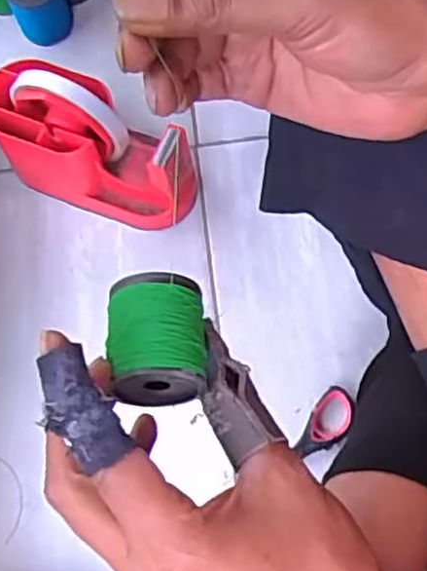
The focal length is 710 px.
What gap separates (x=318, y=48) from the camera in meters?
0.272

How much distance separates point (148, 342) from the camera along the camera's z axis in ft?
1.007

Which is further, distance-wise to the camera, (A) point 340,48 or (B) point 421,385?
(B) point 421,385

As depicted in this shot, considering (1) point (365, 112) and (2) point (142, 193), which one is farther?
(2) point (142, 193)

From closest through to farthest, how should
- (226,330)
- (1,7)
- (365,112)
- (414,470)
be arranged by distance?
(365,112)
(414,470)
(226,330)
(1,7)

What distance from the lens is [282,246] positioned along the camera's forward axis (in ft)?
1.769

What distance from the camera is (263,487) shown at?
293 mm

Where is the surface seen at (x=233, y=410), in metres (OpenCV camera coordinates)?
(0.009, 0.055, 0.314)

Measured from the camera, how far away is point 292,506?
0.950 ft

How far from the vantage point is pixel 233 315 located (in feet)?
1.713

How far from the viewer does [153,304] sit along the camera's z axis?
0.316 m

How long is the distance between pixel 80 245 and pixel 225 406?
0.272 meters

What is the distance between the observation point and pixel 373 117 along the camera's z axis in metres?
0.308

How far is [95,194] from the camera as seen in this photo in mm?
537

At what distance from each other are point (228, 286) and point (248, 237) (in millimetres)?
43

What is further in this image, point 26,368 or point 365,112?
point 26,368

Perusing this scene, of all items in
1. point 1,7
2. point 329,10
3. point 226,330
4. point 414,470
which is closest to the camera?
point 329,10

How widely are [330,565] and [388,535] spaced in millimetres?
107

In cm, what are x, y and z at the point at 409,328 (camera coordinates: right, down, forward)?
(11.7, 2.6, 42.2)

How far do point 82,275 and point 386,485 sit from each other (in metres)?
0.274

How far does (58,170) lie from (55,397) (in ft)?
0.978

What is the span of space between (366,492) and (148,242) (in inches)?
10.02

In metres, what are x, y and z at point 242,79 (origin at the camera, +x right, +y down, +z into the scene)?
(0.014, -0.095, 0.326)
